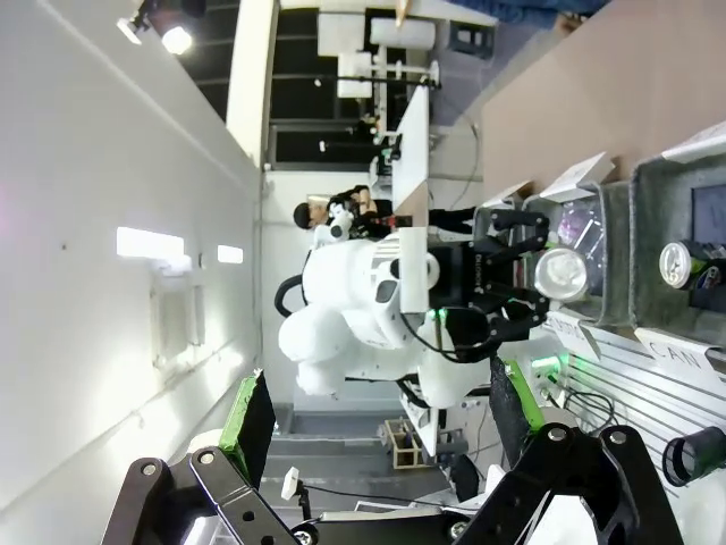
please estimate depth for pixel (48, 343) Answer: 148 cm
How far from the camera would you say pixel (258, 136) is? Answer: 589 cm
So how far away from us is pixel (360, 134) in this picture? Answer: 637 cm
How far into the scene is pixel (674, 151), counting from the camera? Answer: 36 cm
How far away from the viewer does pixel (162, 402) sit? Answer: 271 cm
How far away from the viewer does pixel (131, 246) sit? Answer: 236 cm
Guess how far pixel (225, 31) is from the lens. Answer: 570 cm
